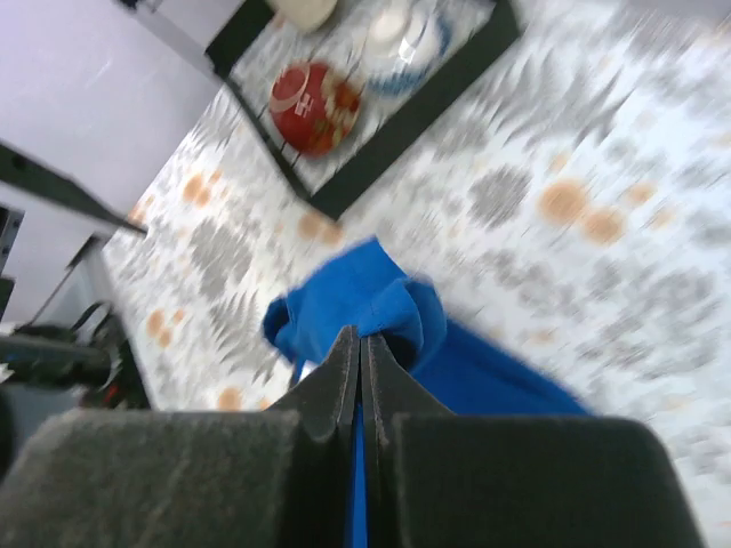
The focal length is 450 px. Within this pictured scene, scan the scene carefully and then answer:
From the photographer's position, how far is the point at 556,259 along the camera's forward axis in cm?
37.9

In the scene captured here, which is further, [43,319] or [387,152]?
[43,319]

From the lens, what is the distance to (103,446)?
0.033 meters

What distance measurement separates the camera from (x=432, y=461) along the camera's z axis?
0.032m

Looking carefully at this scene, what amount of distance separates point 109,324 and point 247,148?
14.32 inches

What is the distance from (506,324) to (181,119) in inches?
27.06

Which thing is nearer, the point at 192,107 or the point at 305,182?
the point at 305,182

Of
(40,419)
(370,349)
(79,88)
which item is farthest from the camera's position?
(40,419)

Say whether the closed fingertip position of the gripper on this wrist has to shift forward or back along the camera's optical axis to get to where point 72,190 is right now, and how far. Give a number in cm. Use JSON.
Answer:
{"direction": "forward", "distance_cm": 13.4}

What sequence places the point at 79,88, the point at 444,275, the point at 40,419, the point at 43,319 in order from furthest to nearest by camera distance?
the point at 43,319
the point at 40,419
the point at 79,88
the point at 444,275

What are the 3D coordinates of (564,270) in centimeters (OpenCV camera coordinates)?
(16.6, -0.8, 37.3)

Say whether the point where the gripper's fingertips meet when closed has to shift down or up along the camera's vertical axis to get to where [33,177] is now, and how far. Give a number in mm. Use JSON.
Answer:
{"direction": "up", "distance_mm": 79}

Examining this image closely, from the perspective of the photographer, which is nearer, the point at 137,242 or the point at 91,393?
the point at 91,393

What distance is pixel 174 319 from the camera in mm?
643

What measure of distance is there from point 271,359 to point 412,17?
15.52 inches

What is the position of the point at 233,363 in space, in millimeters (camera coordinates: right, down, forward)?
(-163, 104, 552)

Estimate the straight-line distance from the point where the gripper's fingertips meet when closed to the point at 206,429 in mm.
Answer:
116

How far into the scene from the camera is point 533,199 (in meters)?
0.405

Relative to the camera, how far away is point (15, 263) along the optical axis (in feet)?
2.654

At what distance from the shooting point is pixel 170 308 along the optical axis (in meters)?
0.656

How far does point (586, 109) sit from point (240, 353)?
17.94 inches

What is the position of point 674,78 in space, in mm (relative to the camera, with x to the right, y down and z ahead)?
(257, -167, 369)

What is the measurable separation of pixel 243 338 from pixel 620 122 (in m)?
0.459

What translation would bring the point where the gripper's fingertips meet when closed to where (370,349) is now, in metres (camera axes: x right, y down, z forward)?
(0.003, 0.000, -0.031)

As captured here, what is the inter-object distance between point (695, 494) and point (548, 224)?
22.1 cm

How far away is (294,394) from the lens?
0.290 feet

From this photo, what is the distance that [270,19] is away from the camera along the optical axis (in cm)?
69.0
